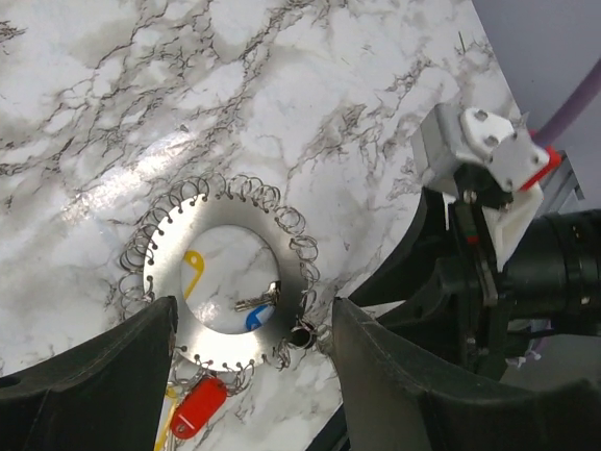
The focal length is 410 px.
[request] Which of the red-headed key at [206, 398] or the silver key at [269, 297] sits with a smaller gap to the image's lower border?
[reply] the red-headed key
[request] Which is safer from a crop that removes the bottom part of the photo, the silver key at [269, 297] or the red-headed key at [206, 398]?
[reply] the silver key
